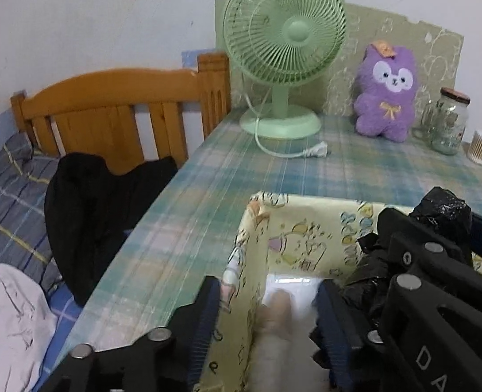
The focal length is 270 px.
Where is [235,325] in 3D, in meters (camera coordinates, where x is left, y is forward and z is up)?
(0.004, 0.140, -0.071)

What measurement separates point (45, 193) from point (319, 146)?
2.527 feet

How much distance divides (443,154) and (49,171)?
1.114 metres

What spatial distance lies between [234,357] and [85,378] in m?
0.096

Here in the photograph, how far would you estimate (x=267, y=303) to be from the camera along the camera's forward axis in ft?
0.730

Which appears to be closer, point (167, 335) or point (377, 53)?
point (167, 335)

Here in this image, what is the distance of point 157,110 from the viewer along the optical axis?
707mm

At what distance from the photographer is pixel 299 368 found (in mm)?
176

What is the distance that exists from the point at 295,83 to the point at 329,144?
5.31 inches

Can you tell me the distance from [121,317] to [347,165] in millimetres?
393

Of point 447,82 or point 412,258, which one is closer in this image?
point 412,258

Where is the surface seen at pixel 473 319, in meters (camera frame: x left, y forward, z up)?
(-0.051, 0.039, -0.027)

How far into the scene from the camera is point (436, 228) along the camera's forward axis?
94 millimetres

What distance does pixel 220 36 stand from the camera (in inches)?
22.42

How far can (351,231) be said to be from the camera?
0.200 meters

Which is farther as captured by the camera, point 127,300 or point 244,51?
point 244,51

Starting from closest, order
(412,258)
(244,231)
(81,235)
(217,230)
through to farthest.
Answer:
1. (412,258)
2. (244,231)
3. (217,230)
4. (81,235)

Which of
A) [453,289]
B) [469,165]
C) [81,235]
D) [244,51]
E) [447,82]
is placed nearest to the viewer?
[453,289]

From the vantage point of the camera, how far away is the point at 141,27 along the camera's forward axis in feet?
1.928

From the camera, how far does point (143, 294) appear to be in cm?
24.7

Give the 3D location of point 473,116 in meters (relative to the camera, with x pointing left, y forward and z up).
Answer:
(-0.591, 0.492, 0.220)

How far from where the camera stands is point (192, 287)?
0.253 meters

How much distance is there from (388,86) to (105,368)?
591 millimetres
